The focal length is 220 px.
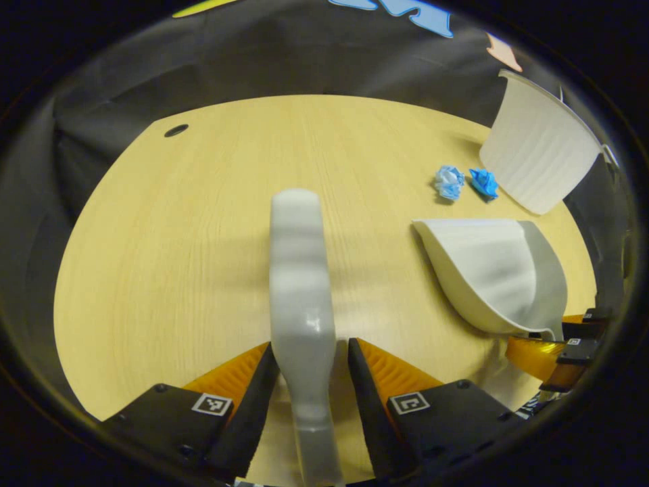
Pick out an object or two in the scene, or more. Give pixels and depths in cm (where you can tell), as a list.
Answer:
- dustpan [487, 270]
- counter [184, 222]: 19.6 cm
- small broom [299, 270]

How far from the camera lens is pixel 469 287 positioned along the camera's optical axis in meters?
0.143

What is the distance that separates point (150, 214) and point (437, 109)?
76.7cm

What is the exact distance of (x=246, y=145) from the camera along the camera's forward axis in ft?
0.892

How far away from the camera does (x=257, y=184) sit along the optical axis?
231 mm

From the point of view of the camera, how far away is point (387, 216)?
22.4cm

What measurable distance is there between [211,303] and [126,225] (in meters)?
0.176

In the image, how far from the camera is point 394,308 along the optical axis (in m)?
0.172

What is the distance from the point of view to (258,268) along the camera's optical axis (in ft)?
0.586

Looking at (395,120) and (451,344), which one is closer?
(451,344)

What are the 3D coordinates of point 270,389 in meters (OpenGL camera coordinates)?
(-0.029, -0.095, -0.093)

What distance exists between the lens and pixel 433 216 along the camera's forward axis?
0.759ft

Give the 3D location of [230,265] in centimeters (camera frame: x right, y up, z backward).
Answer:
(-8.3, -2.2, -17.7)

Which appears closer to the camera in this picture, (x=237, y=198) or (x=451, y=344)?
(x=451, y=344)

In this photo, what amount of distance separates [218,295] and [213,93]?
590 mm

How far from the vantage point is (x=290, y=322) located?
10.1 centimetres

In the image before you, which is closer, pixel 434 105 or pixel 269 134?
pixel 269 134

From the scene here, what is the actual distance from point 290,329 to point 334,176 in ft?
0.681
